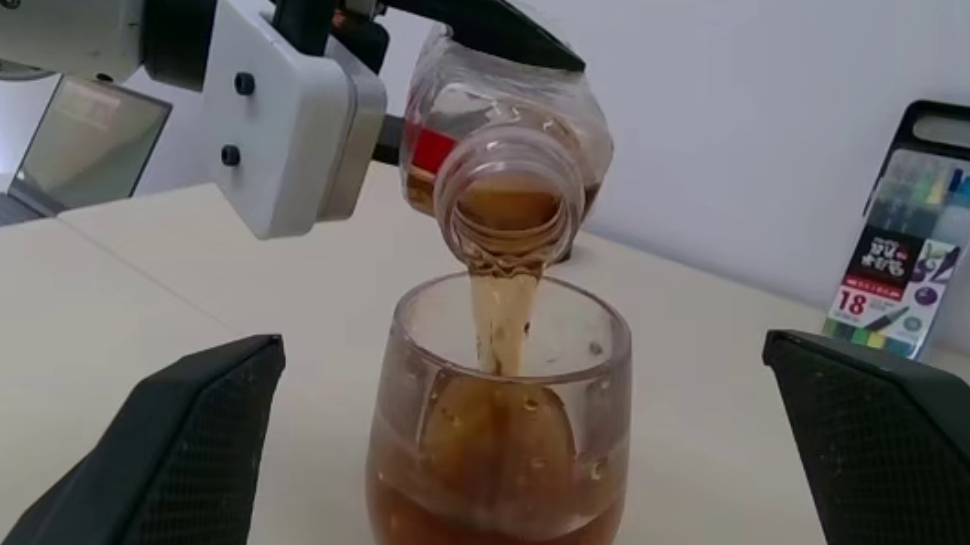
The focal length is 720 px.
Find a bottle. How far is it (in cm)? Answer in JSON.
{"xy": [496, 160], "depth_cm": 16.3}
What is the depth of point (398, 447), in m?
0.17
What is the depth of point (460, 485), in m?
0.16
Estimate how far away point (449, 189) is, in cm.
16.7
